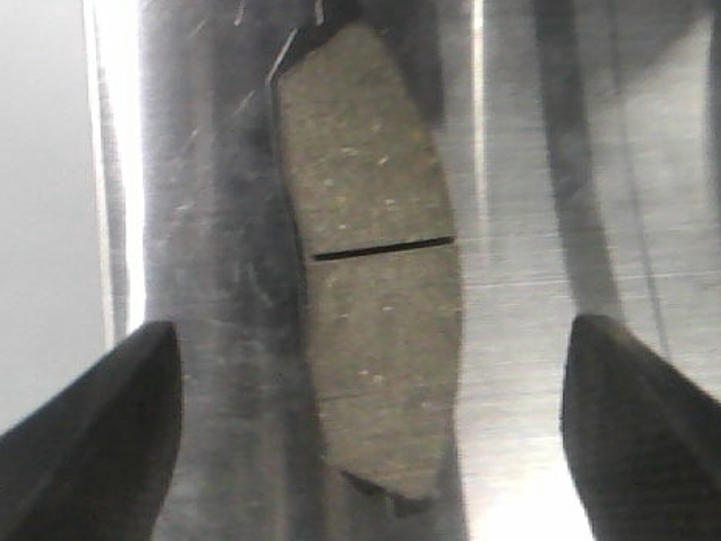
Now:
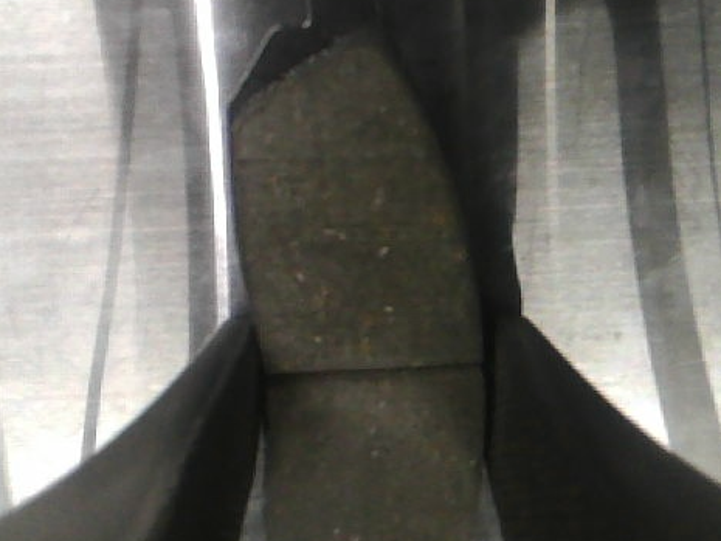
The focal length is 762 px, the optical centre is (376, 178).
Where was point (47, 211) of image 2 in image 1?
[156, 148]
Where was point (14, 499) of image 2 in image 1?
hidden
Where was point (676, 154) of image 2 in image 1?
[585, 111]
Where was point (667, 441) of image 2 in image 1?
hidden
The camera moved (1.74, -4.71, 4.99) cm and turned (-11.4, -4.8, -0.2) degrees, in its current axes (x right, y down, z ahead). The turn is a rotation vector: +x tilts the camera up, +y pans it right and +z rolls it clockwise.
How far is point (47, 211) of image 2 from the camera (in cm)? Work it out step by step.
Match in image 1: (156, 148)
Lens distortion: small
Corrected for the turn = (156, 148) rotated by (11.4, 4.8, 0.2) degrees = (219, -6)
Disparity in y = -6 - 211 = -217 px
Pixels from centre = -6 - 178 = -184 px
Depth = (focal length * move down - pixels from centre * move ahead) / disparity = (762 * (-4.71) - (-184) * 4.99) / (-217) = (-3589.02 - (-918.16)) / (-217) = -2670.86 / (-217) = 12.3 cm
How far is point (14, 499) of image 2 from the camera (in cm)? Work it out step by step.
Match in image 1: hidden, so can't triangulate
Depth by eye: about 13.8 cm
